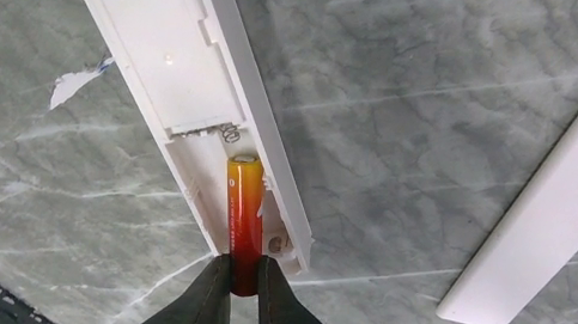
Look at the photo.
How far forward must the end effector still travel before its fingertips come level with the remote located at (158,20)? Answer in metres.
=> 0.017
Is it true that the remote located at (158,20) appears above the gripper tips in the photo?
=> Yes.
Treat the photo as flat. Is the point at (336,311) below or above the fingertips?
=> Below.
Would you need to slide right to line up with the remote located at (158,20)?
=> No.
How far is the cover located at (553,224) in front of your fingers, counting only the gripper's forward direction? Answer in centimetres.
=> 0.9
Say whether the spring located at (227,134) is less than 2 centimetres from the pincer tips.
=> No.
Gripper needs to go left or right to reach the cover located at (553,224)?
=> right
